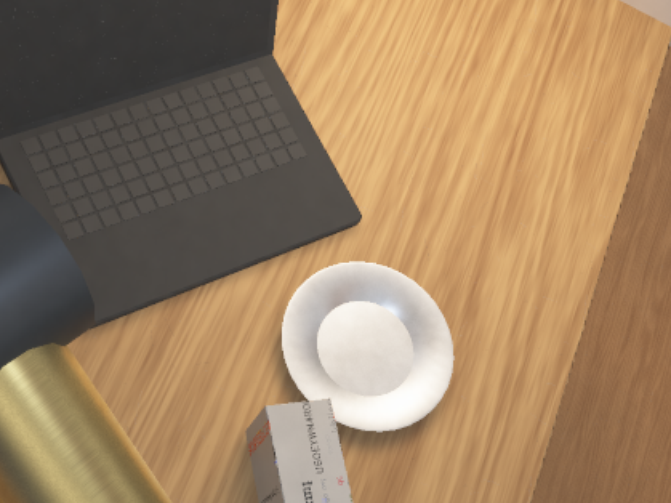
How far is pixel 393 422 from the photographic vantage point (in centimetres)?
125.0

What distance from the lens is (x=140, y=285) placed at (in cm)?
123.4

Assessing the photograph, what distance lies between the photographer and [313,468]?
113.9 centimetres

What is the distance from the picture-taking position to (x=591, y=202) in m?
1.443

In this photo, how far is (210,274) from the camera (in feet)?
4.135

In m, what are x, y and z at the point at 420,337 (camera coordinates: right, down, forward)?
(0.084, 0.085, 1.303)

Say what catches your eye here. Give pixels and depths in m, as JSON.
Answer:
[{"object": "plate", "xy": [367, 345], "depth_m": 1.287}, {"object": "laptop", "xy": [156, 106], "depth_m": 1.319}, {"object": "box", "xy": [301, 484], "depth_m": 1.130}]

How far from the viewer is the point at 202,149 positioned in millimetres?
1314

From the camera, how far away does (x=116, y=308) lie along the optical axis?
1218mm

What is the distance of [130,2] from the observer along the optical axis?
4.031 ft

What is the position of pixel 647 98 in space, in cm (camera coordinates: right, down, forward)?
(35.9, -17.6, 152.8)
